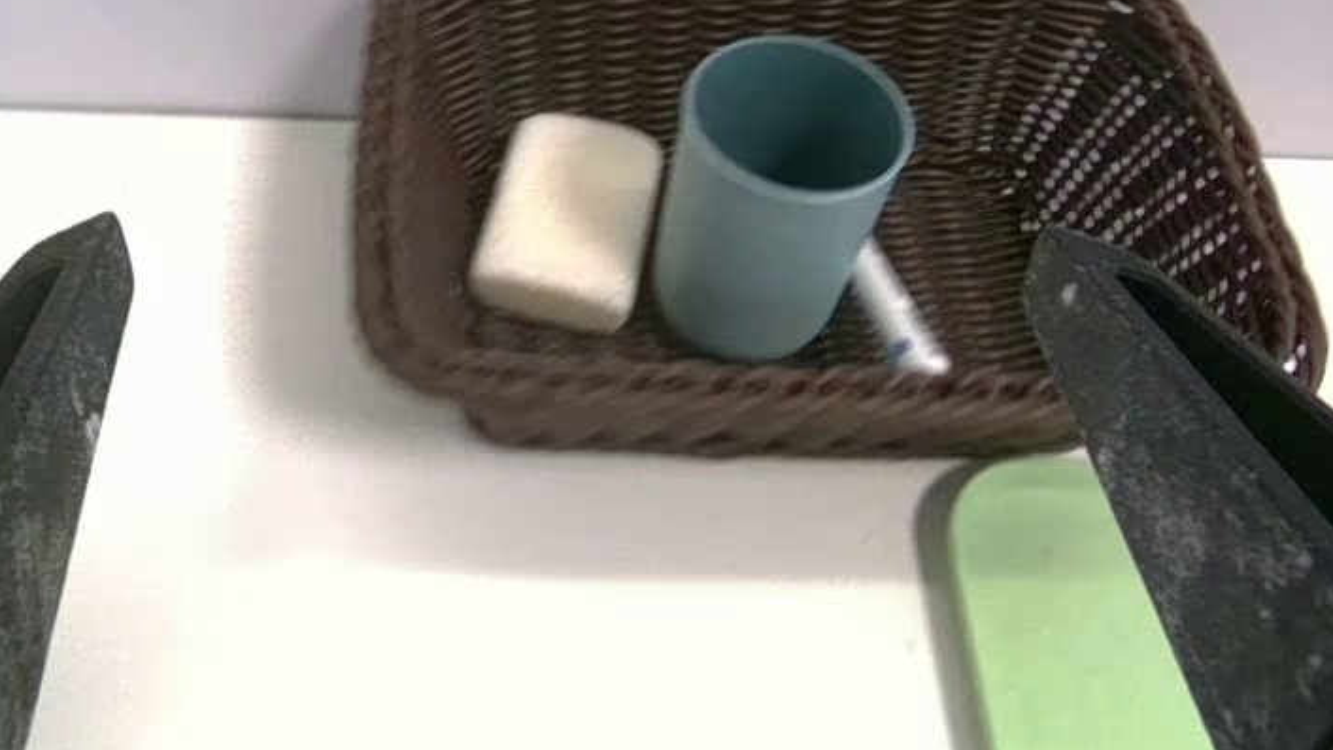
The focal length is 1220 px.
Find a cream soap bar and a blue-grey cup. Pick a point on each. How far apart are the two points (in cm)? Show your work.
Cream soap bar: pixel (569, 218), depth ≈ 46.2 cm
Blue-grey cup: pixel (778, 193), depth ≈ 39.3 cm
Gap across the image ≈ 6.3 cm
Depth gap = 46.2 − 39.3 = 6.9 cm
Straight-line distance = √(gap across the image² + depth gap²) = √(6.3² + 6.9²) = 9.3 cm
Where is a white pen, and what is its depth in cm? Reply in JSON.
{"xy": [894, 308], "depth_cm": 48.5}
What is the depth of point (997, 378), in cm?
35.8
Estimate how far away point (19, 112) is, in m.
0.55
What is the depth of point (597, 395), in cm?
35.9
